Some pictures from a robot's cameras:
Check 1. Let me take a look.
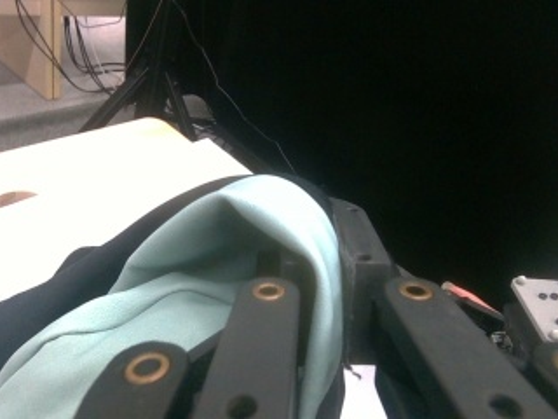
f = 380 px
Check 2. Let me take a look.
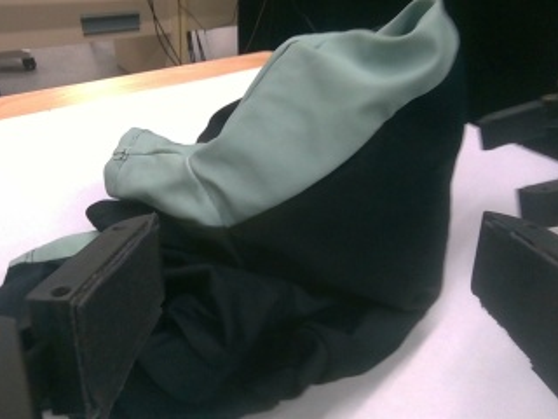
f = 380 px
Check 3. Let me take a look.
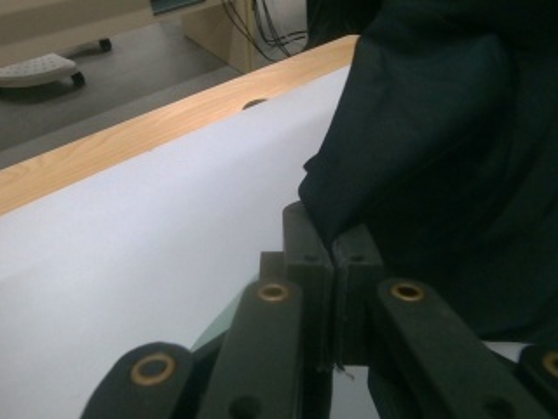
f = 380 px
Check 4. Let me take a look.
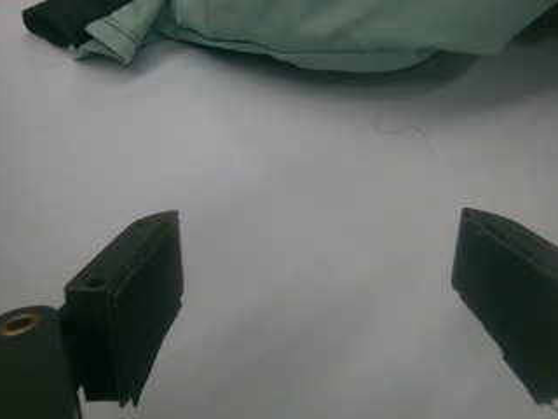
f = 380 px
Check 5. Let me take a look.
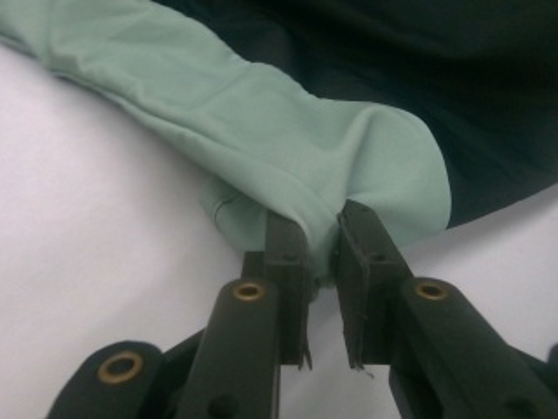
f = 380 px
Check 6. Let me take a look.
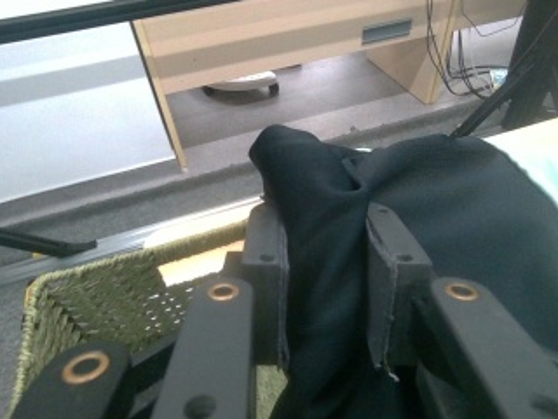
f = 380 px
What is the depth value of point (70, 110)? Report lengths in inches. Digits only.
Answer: 48.5
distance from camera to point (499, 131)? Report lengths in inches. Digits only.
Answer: 60.9
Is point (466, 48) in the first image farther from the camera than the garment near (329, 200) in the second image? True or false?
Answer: True
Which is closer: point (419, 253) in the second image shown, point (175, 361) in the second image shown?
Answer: point (175, 361) in the second image shown
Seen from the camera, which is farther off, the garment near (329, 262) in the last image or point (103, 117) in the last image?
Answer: point (103, 117) in the last image
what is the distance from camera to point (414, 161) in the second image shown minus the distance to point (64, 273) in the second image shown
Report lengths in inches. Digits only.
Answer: 4.1
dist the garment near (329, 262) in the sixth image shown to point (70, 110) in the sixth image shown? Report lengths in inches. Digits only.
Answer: 54.1
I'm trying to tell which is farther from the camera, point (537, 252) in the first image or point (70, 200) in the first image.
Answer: point (537, 252) in the first image
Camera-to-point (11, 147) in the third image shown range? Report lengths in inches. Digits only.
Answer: 53.9
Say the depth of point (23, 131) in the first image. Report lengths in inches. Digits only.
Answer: 51.4
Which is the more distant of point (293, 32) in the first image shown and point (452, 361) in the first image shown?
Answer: point (293, 32) in the first image shown
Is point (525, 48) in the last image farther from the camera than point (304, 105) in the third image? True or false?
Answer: True
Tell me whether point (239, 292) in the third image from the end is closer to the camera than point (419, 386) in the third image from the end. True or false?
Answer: False
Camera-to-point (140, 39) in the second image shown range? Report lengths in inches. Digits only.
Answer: 66.0
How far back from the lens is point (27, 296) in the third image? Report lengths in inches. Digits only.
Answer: 10.4
